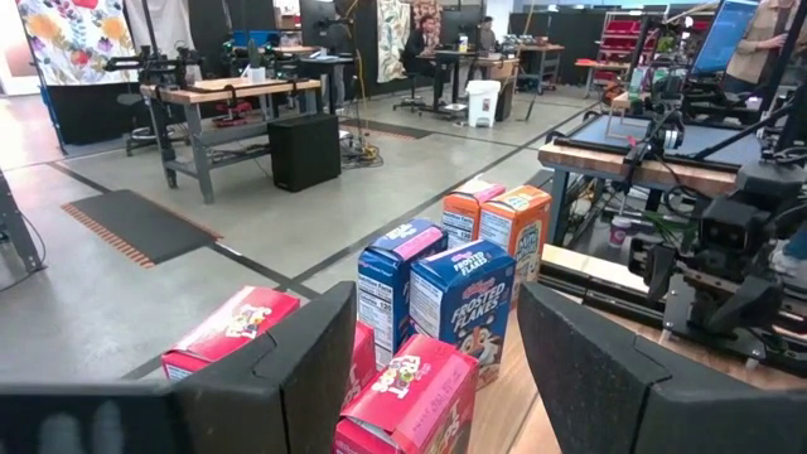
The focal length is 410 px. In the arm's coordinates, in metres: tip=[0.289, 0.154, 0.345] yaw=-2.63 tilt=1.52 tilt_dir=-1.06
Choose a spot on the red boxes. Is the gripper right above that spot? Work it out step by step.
Red boxes: pixel (410, 397)
Spot straight below the gripper: below the picture
Error right in the picture: about -0.008 m
Error up in the picture: about 0.048 m
Picture right, in the arm's axes = (cos(yaw), sin(yaw)) = (cos(-2.63), sin(-2.63)) = (-0.872, -0.490)
Picture up, in the arm's axes = (-sin(yaw), cos(yaw)) = (0.490, -0.872)
Move = error right * picture right + error up * picture up = -0.008 * (-0.872, -0.490) + 0.048 * (0.490, -0.872) = (0.030, -0.038) m
Target = tip + move = (0.289, 0.154) + (0.030, -0.038) = (0.319, 0.116) m
Distance to move = sqrt(0.030^2 + (-0.038)^2) = 0.048 m
Lined up (within 0.02 m)? 0.048 >= 0.02, so no
